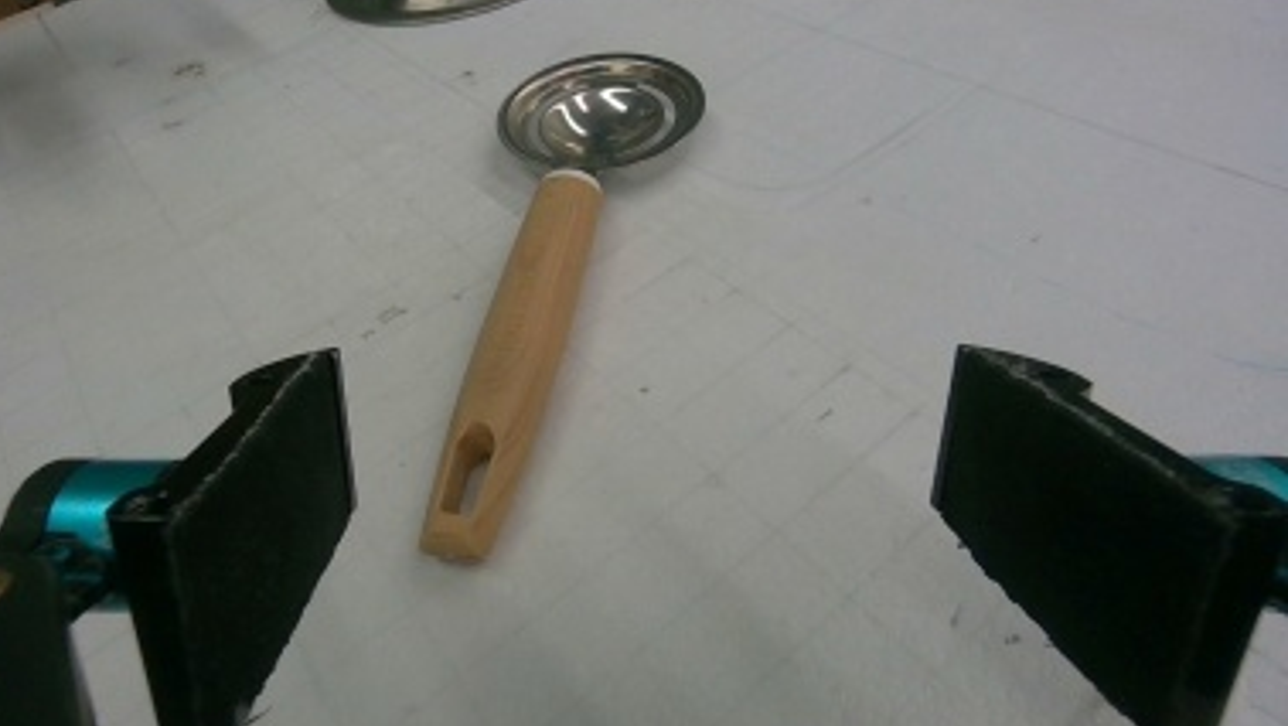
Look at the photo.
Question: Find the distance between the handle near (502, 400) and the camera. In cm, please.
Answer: 18 centimeters

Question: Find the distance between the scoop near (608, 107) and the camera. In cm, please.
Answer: 27 centimeters

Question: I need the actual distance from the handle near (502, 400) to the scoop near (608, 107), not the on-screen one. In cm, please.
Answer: 14 centimeters

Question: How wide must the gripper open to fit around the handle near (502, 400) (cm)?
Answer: 2 centimeters

